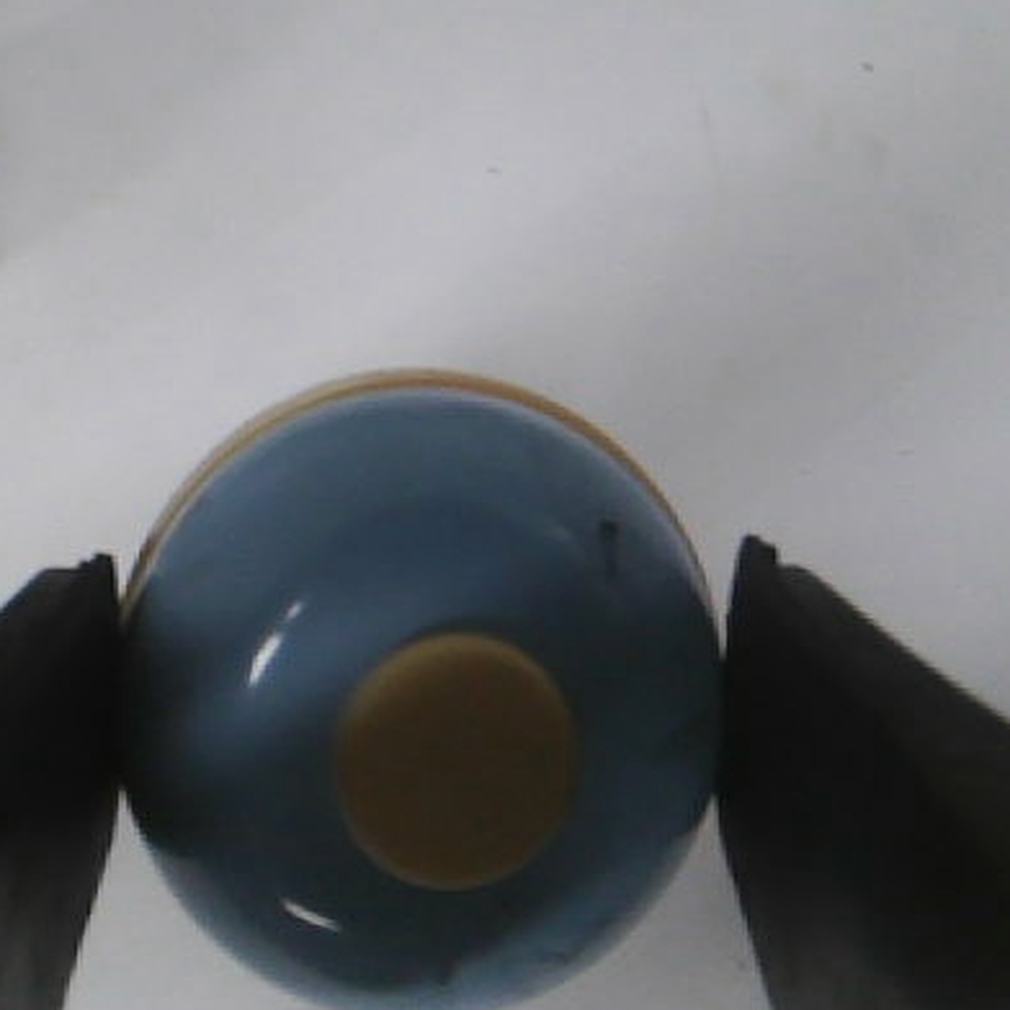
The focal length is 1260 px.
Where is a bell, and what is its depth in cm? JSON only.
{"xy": [426, 714], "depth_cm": 9.9}
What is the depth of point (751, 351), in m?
0.248
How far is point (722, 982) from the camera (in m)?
0.222
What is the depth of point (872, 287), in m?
0.252
